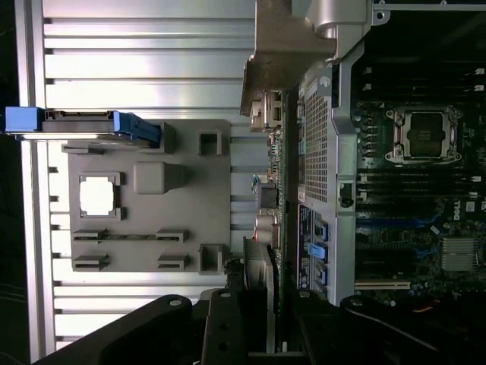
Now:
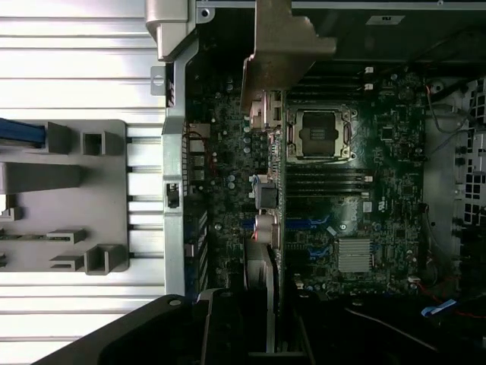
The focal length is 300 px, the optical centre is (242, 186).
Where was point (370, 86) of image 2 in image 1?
[481, 87]
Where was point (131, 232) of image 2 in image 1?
[232, 232]
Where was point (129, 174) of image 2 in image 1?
[231, 174]
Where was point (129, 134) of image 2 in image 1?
[232, 135]
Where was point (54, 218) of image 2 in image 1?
[157, 218]
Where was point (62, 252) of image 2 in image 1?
[163, 251]
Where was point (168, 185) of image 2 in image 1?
[341, 185]
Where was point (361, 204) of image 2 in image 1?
[464, 203]
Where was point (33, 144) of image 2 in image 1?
[150, 143]
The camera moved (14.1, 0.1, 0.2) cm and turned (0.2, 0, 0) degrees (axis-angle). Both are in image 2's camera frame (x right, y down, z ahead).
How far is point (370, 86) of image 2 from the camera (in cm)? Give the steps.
Same point in image 1: (481, 87)
Lens distortion: small
Without the rotation = (481, 87) rotated by (-0.2, 0, 0) degrees = (481, 88)
Disparity in x = 481 - 370 = 111 px
Pixels from centre = 481 - 242 = 239 px
Depth = (focal length * move right - pixels from centre * move ahead) / disparity = (300 * 14.1 - 239 * 0.2) / 111 = (4230 - 47.8) / 111 = 4182.2 / 111 = 37.7 cm
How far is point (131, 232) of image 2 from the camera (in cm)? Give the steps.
Same point in image 1: (232, 232)
Lens distortion: small
Without the rotation = (232, 232) rotated by (-0.2, 0, 0) degrees = (232, 233)
Disparity in x = 232 - 131 = 101 px
Pixels from centre = 232 - 242 = -10 px
Depth = (focal length * move right - pixels from centre * move ahead) / disparity = (300 * 14.1 - (-10) * 0.2) / 101 = (4230 - (-2)) / 101 = 4232 / 101 = 41.9 cm
